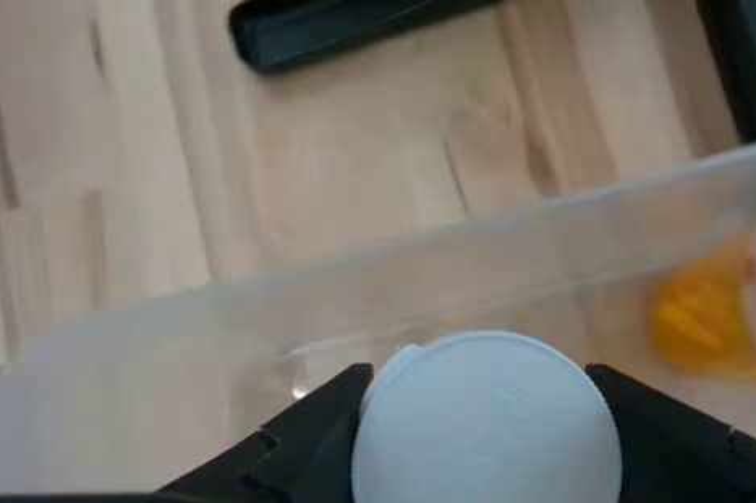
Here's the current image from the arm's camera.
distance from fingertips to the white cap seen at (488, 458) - 3 cm
